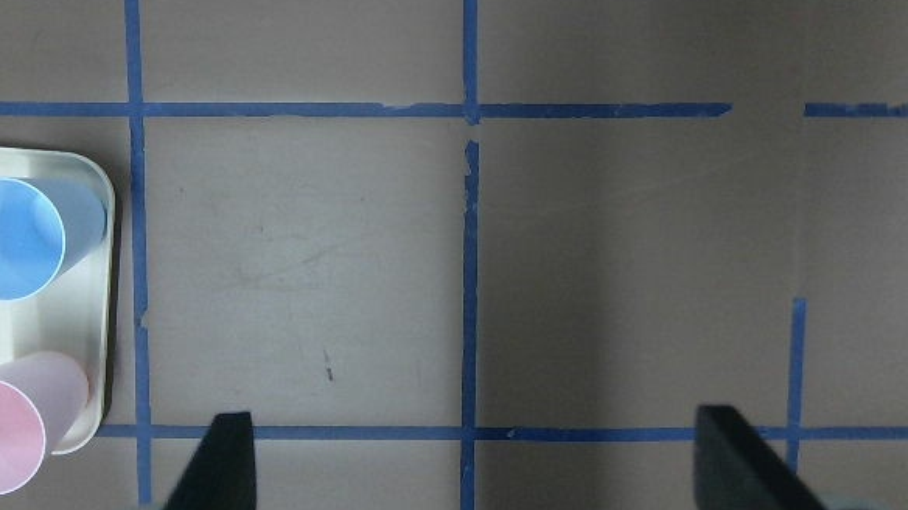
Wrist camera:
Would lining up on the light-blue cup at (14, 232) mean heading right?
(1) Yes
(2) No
(2) No
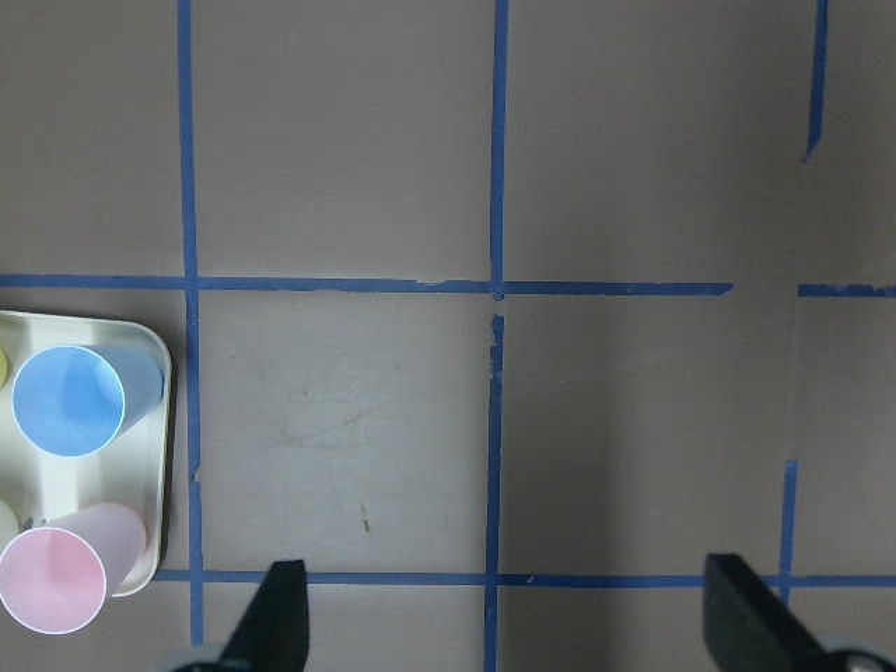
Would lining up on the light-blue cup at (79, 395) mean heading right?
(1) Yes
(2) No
(2) No
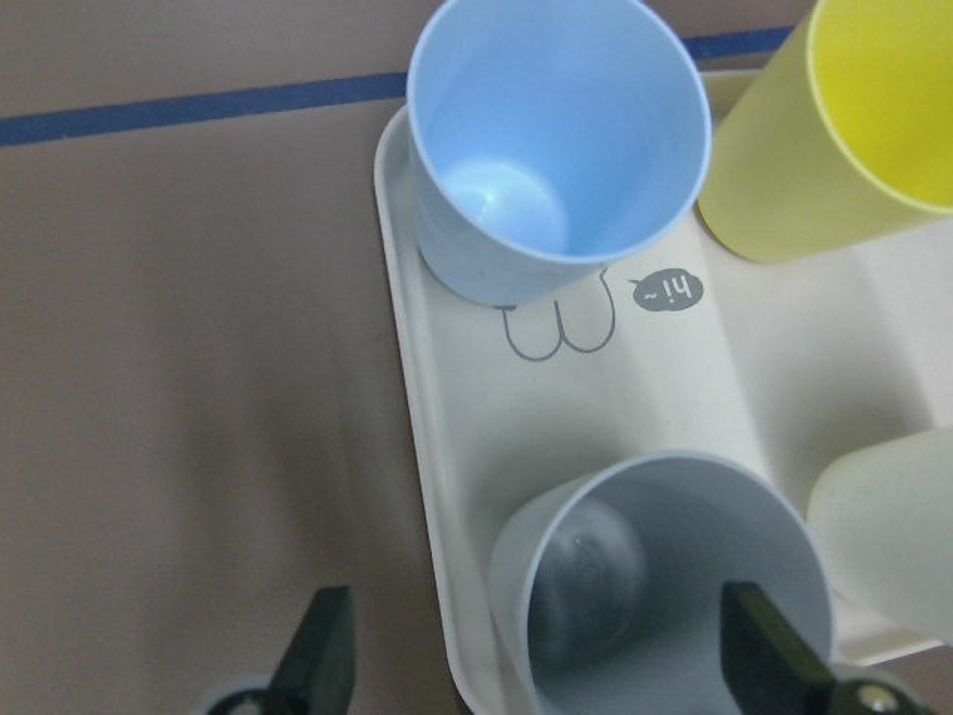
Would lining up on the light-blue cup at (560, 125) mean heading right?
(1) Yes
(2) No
(1) Yes
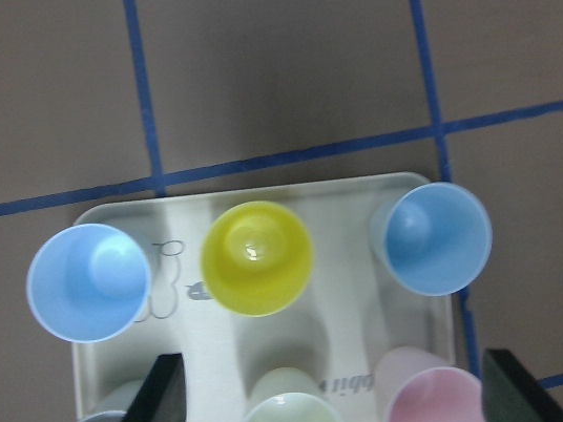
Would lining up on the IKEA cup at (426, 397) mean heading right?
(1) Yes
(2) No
(1) Yes
